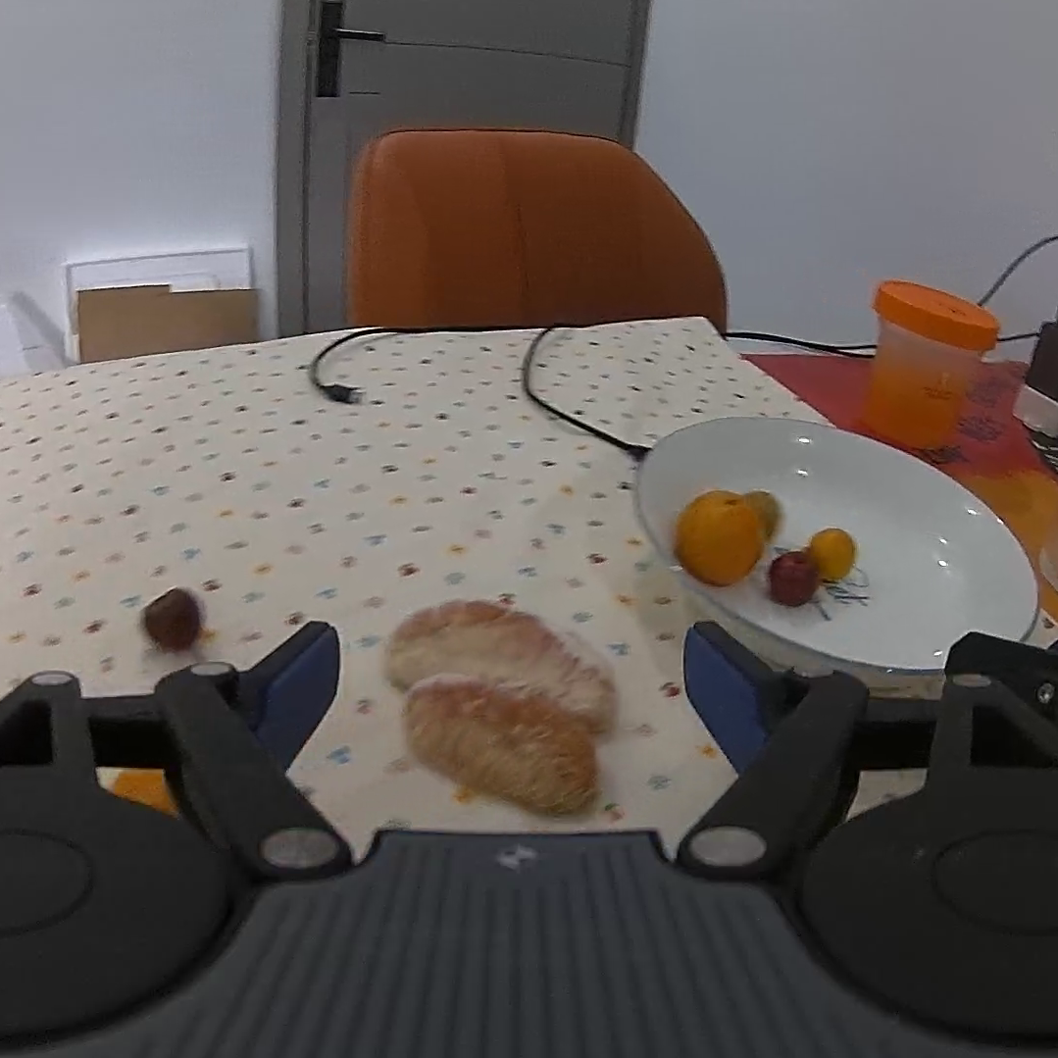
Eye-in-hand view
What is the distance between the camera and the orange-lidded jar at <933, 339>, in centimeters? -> Maybe 44.1 centimeters.
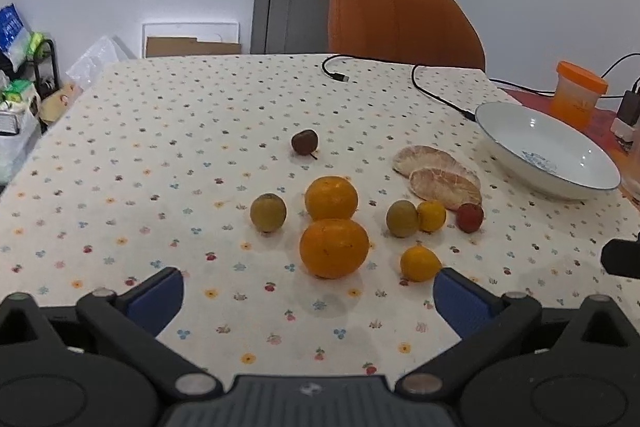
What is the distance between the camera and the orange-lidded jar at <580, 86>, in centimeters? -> Maybe 50.7 centimeters.
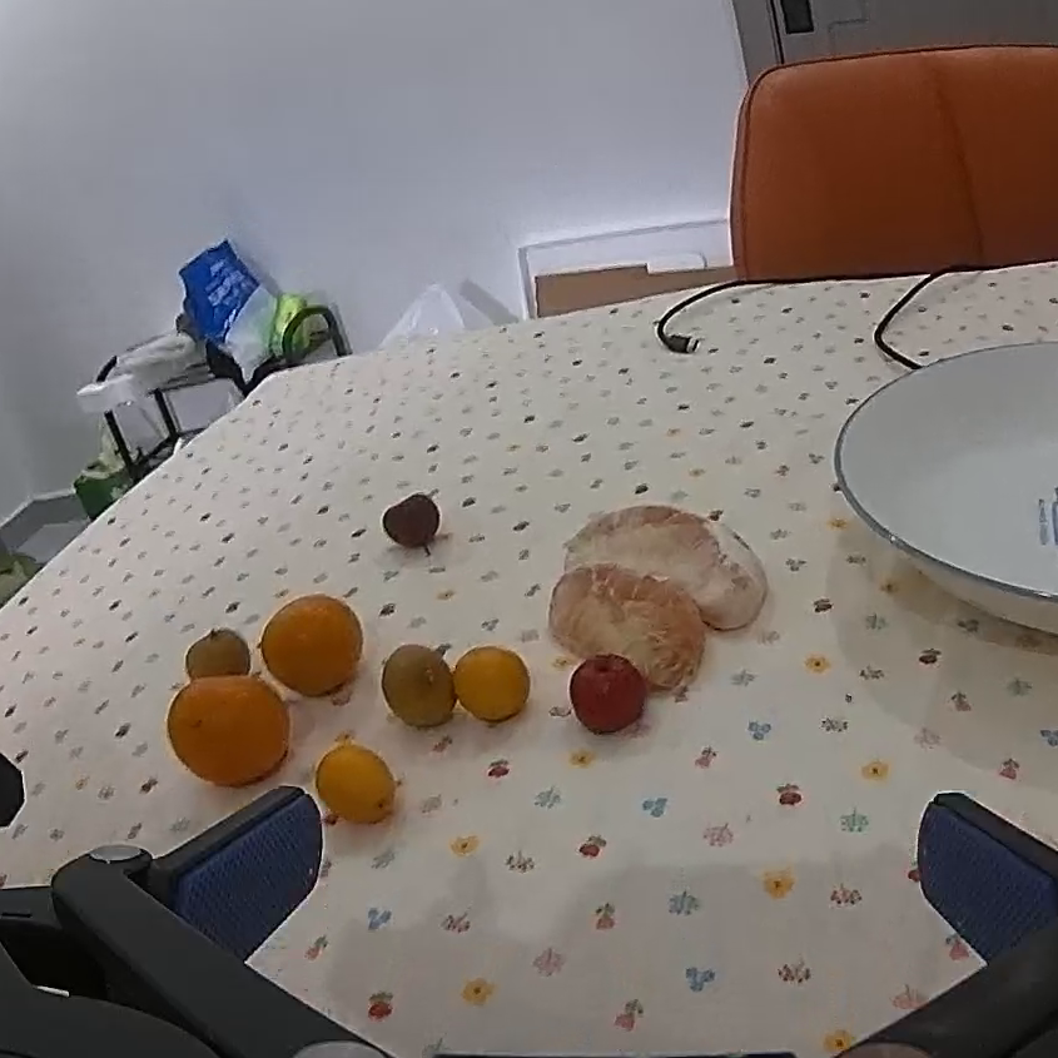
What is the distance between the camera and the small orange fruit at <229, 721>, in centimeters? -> Maybe 28.5 centimeters.
